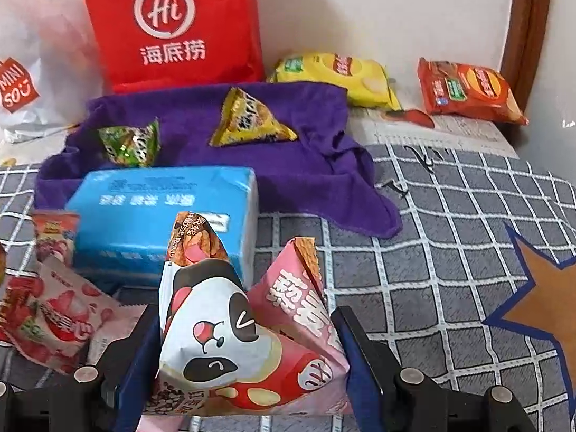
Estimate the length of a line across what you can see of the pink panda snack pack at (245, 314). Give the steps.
True size ≈ 5.2 cm
Opposite edges: (160, 312), (328, 317)
Size in the image = sqrt((328 - 160)^2 + (317 - 312)^2) = 168 px
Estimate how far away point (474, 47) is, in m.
0.410
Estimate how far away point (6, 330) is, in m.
0.167
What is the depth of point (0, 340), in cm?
21.3
